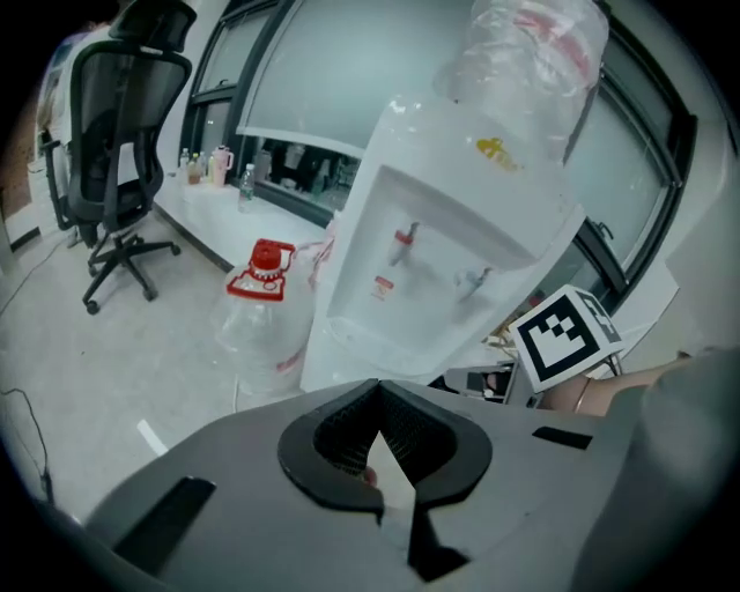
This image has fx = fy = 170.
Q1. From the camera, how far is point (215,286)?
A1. The depth is 760 mm.

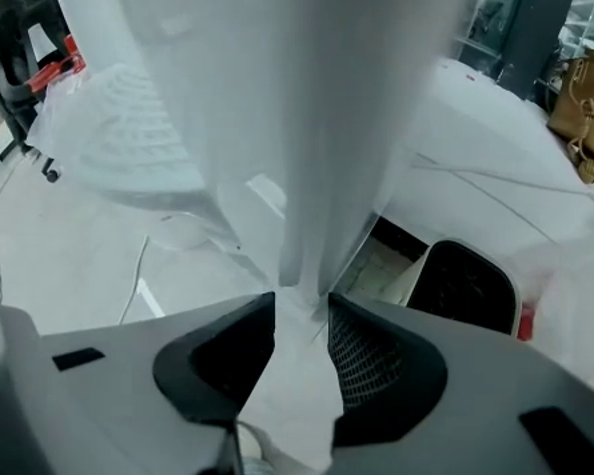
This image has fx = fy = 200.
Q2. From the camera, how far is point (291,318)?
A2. The depth is 435 mm.

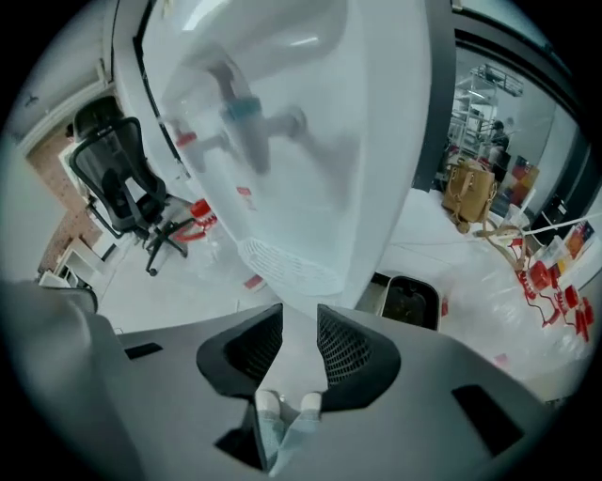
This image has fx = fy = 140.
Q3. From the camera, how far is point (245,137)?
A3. The depth is 131 mm.

